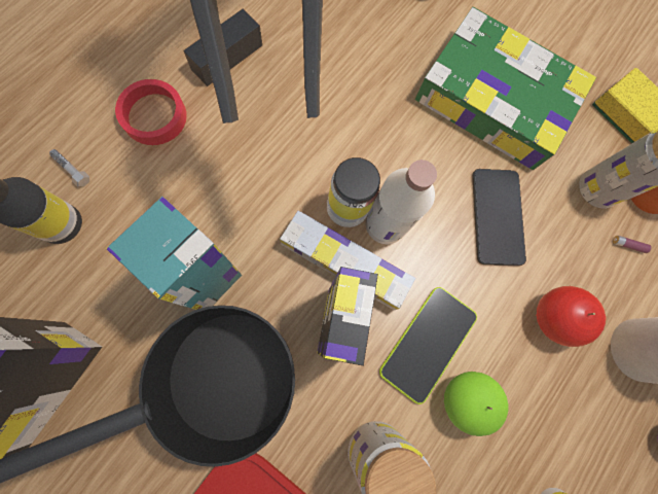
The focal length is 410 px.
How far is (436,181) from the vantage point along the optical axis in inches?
24.64

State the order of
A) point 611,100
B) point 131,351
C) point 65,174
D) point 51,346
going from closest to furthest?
point 51,346
point 131,351
point 65,174
point 611,100

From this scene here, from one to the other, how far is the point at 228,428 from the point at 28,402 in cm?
22.4

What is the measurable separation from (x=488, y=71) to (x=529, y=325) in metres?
0.377

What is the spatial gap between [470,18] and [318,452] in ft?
2.183

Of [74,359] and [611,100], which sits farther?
[611,100]

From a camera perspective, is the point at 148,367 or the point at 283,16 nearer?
the point at 148,367

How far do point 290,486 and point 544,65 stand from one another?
690 mm

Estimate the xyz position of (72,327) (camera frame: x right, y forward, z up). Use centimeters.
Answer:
(-33.9, 54.1, -10.7)

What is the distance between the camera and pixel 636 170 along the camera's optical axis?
1.736 feet

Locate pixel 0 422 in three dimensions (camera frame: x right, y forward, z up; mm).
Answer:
(-338, 420, -180)

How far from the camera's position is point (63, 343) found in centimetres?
46.5

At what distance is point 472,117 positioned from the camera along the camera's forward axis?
61.5cm

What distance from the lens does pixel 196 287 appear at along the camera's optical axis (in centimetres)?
44.4

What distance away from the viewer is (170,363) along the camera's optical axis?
52.9 centimetres

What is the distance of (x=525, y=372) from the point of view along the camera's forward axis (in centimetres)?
57.0

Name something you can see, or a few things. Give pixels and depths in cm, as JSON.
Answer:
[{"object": "pot", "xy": [195, 393], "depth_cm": 53.2}, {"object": "block", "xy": [236, 44], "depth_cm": 61.1}, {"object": "jar", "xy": [353, 191], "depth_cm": 49.2}, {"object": "bolt", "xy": [75, 174], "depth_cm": 57.2}]

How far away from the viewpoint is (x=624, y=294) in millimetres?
605
